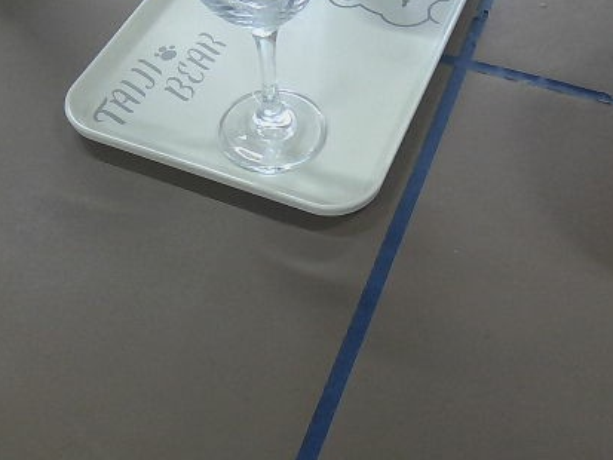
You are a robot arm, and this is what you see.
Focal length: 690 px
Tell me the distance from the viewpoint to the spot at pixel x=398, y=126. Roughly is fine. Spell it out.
Forty-five centimetres
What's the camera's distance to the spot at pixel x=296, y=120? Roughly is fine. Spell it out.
Forty-six centimetres
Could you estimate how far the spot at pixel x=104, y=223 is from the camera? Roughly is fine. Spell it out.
Forty-two centimetres
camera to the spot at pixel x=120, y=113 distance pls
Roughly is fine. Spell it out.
Forty-seven centimetres
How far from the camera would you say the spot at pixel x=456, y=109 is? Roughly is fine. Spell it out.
Forty-six centimetres
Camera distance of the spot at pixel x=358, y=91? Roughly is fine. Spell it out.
Forty-seven centimetres
